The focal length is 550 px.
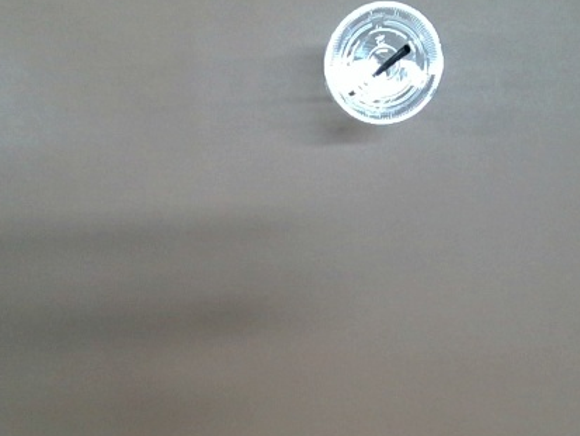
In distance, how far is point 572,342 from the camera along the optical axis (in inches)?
24.56

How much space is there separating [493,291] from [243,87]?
0.362m

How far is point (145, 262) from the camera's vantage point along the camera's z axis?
62.9 centimetres

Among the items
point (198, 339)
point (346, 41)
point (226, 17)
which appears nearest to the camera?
point (346, 41)

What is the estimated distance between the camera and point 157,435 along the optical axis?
66.1 centimetres

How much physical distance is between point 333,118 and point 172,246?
9.10 inches

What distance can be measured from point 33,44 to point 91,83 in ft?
0.241

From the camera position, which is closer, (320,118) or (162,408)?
(320,118)

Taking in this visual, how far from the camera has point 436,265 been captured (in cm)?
61.6

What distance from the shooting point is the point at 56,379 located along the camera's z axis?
655 millimetres

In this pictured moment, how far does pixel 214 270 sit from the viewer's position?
0.627 meters

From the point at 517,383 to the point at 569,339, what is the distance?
0.079m

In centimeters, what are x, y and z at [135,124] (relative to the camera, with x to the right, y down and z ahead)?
(-16.9, -10.1, 60.7)

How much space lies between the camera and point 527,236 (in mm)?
608

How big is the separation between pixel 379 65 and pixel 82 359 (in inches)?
18.88

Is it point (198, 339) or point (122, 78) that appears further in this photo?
point (198, 339)

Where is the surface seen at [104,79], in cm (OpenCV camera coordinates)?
(-20.0, -14.8, 60.2)

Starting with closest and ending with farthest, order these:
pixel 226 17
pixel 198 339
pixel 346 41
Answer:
pixel 346 41 → pixel 226 17 → pixel 198 339

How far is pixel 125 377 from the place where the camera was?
65.1 centimetres

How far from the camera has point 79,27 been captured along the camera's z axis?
59.5 cm

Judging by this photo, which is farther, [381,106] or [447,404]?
[447,404]

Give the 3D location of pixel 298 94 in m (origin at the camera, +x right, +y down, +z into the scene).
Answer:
(0.009, -0.131, 0.596)

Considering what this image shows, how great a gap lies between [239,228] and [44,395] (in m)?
0.327
